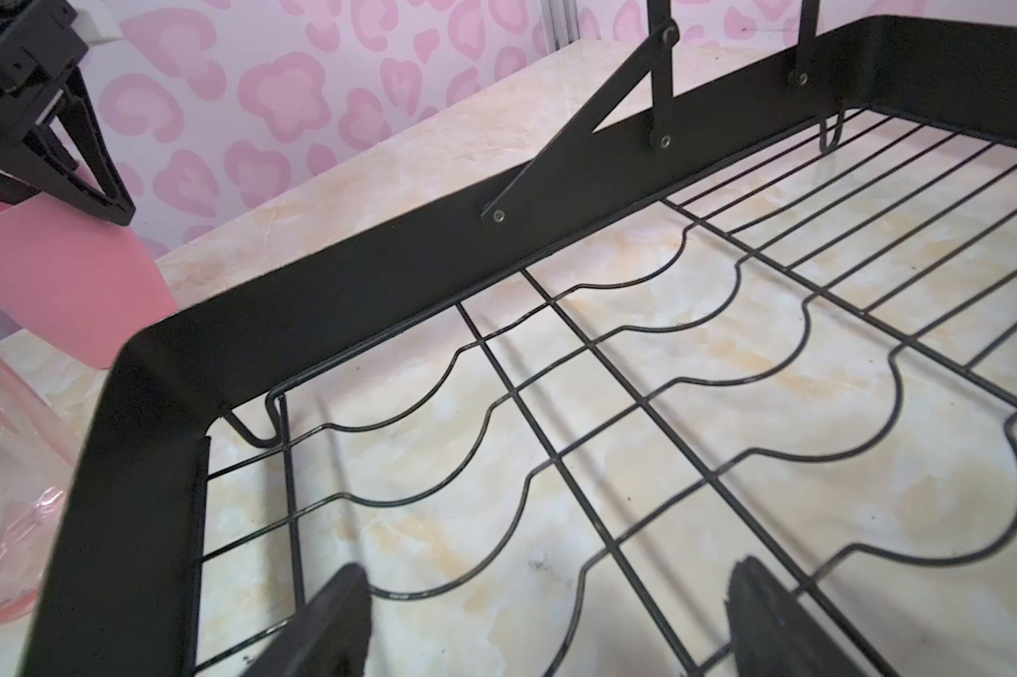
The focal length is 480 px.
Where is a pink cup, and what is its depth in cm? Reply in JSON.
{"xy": [69, 273], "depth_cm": 27.5}
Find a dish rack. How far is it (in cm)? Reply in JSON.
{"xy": [934, 153], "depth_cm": 28.6}
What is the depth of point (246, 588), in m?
0.182
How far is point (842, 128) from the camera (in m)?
0.309
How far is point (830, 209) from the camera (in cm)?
26.8
